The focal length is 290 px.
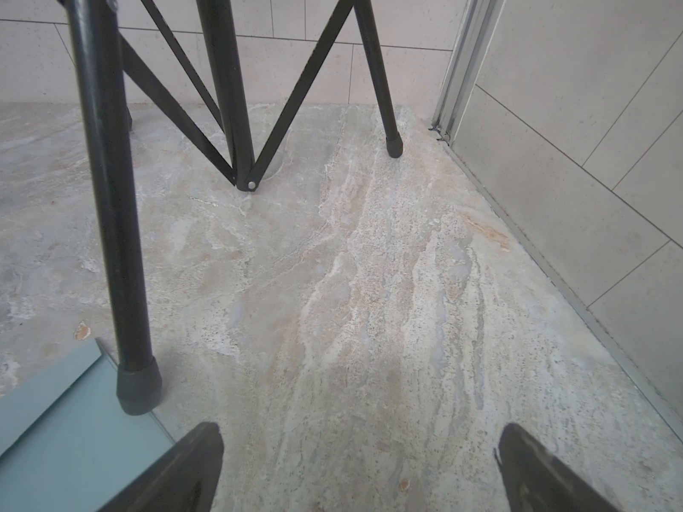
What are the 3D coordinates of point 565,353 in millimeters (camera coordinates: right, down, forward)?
(164, 66, 198)

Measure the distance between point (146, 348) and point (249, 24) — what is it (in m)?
0.365

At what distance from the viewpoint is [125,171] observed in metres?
0.119

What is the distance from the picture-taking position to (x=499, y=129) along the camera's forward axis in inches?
12.47

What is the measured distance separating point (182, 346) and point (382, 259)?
154 mm

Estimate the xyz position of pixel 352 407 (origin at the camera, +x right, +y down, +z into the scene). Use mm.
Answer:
(7, 82, 161)

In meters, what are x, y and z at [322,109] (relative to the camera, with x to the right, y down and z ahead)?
(-0.026, -0.197, 0.428)

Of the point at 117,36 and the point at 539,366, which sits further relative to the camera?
the point at 539,366

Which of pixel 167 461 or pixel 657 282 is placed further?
pixel 657 282

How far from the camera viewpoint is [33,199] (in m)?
0.259

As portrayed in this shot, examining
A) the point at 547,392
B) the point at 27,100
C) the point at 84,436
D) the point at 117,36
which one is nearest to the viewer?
the point at 117,36

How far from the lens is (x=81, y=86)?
0.107 meters

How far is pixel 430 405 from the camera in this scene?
0.539 feet

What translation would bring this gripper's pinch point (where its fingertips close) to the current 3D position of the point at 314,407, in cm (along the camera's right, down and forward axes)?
(-2.0, 2.5, 6.8)

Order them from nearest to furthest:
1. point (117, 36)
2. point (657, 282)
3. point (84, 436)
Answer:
point (117, 36)
point (84, 436)
point (657, 282)

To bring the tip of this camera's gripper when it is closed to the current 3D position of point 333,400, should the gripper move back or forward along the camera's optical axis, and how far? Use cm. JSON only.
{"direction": "forward", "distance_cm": 7.1}

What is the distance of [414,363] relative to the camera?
18.1 centimetres

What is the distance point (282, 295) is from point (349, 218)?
0.327 feet

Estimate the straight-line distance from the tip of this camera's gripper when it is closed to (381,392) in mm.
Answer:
81

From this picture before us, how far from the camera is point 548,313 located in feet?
0.729

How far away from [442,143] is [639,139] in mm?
244

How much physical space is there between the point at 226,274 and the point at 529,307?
0.241m

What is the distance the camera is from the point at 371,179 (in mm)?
319

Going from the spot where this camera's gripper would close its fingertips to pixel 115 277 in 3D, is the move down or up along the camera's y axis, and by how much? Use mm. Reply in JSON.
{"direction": "up", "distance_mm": 47}

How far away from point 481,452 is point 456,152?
32.6 centimetres

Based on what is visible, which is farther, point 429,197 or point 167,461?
point 429,197

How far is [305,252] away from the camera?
238mm
